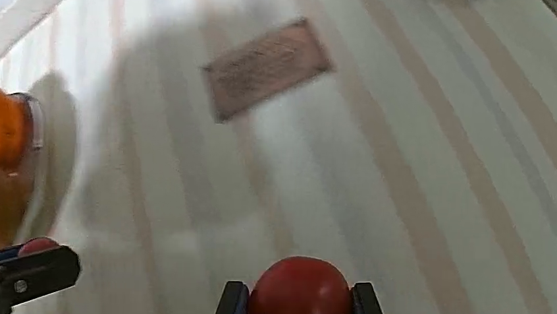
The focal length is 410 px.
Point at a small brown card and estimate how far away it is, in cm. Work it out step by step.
Location: (287, 56)
Endpoints: (210, 94), (318, 41)
Span in the image = √((318 - 210)² + (94 - 41)²) = 120 px
Actual span ≈ 7.2 cm
Depth = focal length × actual span / span in the image = 410 × 7.2 / 120 = 24.6 cm
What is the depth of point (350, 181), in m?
0.199
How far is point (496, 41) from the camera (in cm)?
19.6
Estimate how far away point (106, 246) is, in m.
0.233
